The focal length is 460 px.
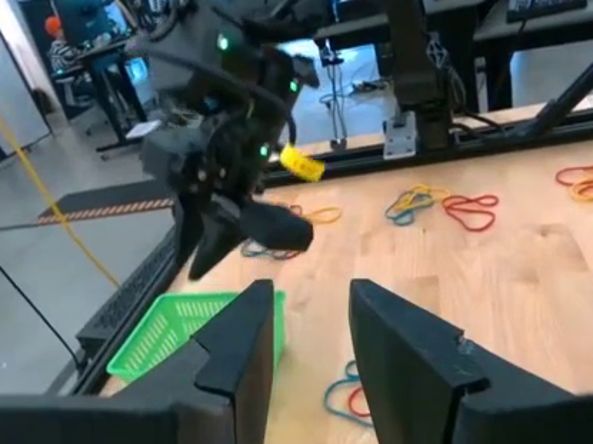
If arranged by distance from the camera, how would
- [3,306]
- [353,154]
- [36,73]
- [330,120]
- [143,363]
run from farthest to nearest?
1. [36,73]
2. [330,120]
3. [3,306]
4. [353,154]
5. [143,363]

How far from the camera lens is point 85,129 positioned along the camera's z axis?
18.243 feet

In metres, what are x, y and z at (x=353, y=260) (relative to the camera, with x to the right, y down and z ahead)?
(0.069, 0.047, 0.573)

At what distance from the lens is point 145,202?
315.1 centimetres

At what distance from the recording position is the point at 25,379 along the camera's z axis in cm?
188.7

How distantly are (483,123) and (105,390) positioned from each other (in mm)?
676

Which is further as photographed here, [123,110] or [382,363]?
[123,110]

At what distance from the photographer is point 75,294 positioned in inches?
94.21

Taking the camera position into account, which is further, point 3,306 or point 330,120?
point 330,120

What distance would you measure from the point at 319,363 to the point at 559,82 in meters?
2.577

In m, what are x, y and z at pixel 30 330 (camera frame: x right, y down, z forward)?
(-1.317, 0.538, 2.203)

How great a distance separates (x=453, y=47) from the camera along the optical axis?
1124 mm

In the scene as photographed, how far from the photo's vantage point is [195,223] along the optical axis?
0.423 meters

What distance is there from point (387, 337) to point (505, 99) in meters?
1.461

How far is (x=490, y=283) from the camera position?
478mm

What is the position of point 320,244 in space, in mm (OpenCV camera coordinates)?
(31, 31, 621)

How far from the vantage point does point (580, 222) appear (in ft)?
1.722

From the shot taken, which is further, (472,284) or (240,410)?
(472,284)

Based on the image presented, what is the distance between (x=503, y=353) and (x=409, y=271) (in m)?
0.147

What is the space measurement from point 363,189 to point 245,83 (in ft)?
1.342

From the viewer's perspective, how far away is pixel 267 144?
1.270ft

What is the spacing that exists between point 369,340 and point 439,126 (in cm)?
68.4

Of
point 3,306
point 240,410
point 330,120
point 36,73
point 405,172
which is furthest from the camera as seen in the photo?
point 36,73
